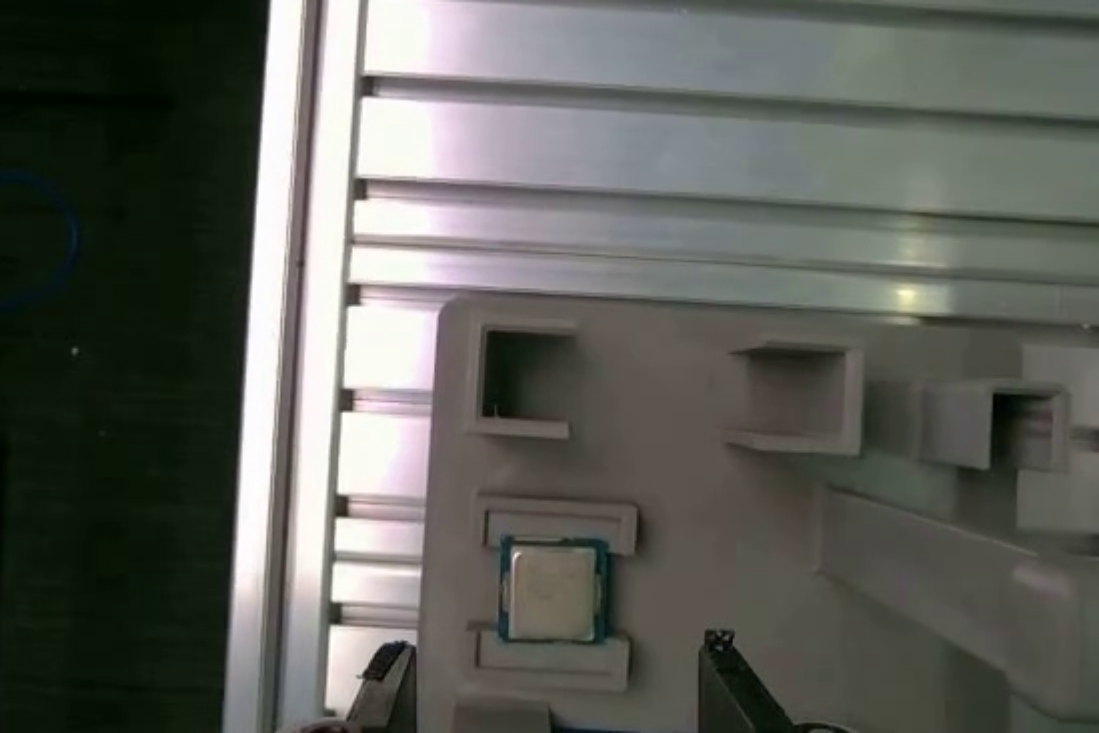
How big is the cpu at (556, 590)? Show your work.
Actual span ~ 3.8 cm
Edge pixels: (500, 589), (608, 592)
Apparent span = sqrt((608 - 500)**2 + (592 - 589)**2) = 108 px
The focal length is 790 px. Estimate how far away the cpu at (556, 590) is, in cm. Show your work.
Distance = focal length * actual span / apparent span = 790 * 3.8 / 108 = 27.8 cm
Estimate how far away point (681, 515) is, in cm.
28.8
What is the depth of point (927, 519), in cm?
21.7
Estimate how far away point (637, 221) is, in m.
0.298
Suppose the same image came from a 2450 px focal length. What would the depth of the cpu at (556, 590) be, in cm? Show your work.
Distance = focal length * actual span / apparent span = 2450 * 3.8 / 108 = 86.2 cm
